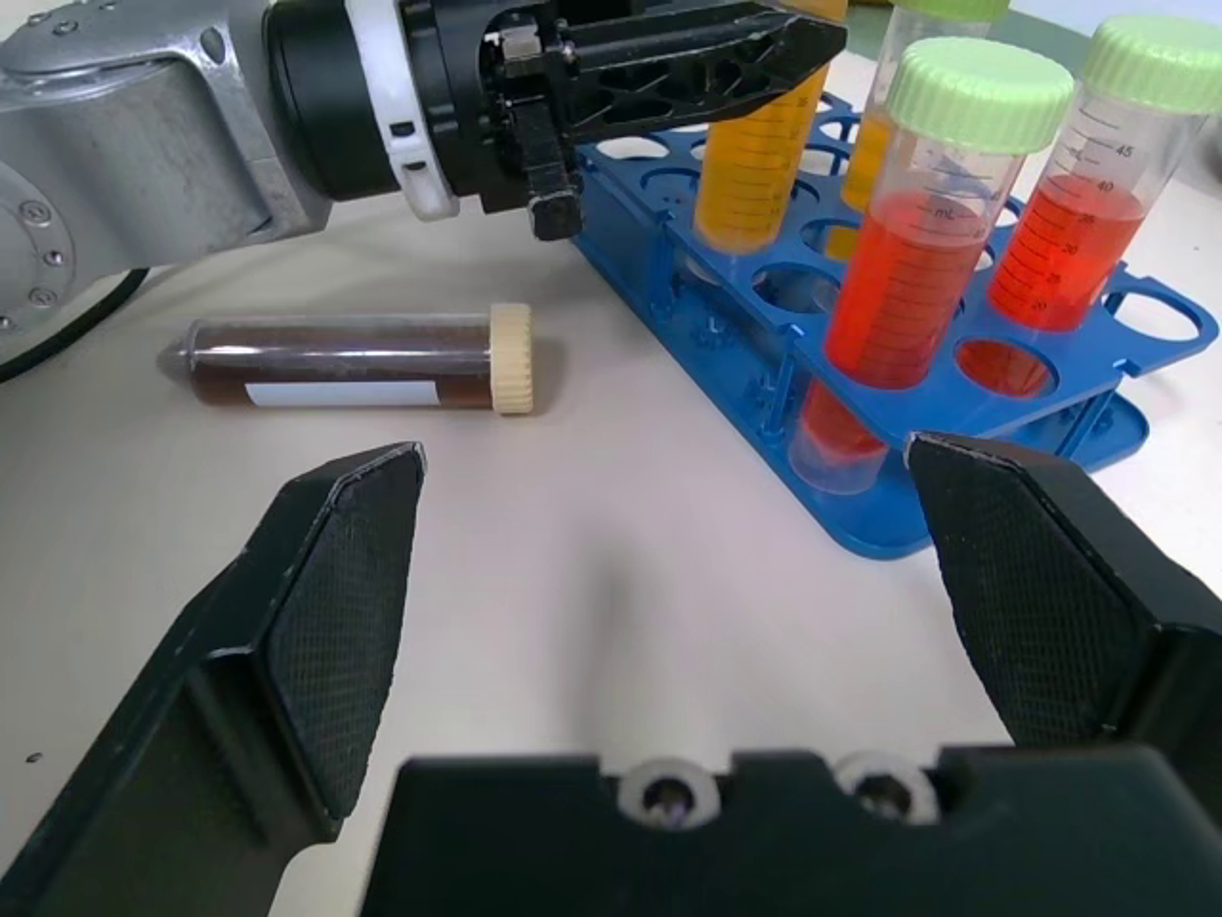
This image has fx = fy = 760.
Along its longest axis, how long is the dark test tube?
Around 0.100 m
width of the dark test tube?
Around 0.028 m
What's the camera depth reading for the dark test tube?
Around 0.218 m
